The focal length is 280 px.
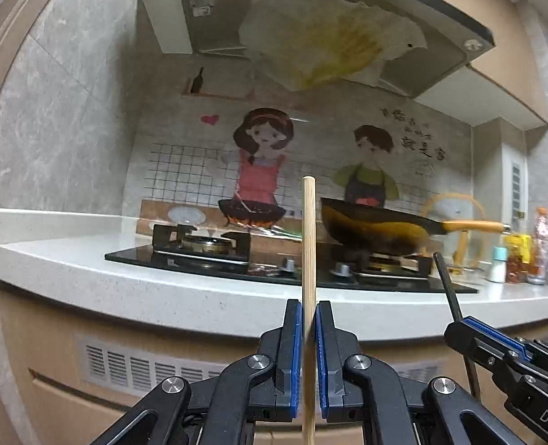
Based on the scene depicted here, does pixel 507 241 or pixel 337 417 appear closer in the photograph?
pixel 337 417

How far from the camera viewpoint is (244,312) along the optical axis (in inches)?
12.06

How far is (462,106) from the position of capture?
0.886 metres

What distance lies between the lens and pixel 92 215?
2.075 feet

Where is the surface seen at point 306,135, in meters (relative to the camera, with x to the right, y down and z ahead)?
(0.111, -0.306, 0.933)

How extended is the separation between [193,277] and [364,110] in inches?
35.66

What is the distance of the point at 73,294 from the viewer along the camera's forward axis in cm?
28.1

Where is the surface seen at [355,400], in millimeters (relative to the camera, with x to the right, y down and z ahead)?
(22, 51, 64)

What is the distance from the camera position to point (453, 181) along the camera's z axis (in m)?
1.000

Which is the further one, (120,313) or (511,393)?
(120,313)

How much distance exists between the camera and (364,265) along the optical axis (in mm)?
584

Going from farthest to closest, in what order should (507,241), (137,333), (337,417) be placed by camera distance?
(507,241)
(137,333)
(337,417)

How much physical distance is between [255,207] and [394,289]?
0.577 m

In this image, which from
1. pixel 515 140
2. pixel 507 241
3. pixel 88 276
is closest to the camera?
pixel 88 276

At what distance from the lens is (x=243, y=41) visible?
75.8 cm

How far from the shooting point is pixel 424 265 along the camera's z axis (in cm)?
59.7

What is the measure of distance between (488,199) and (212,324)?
116.7 centimetres

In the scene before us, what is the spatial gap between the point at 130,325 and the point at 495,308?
0.577 meters

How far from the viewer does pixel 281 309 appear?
311 millimetres

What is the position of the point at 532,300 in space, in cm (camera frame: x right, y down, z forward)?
(52.7, 15.7, 36.3)

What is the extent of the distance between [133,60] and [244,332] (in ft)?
2.791

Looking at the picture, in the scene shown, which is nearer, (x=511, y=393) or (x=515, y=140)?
(x=511, y=393)

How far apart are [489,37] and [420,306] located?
2.567 feet
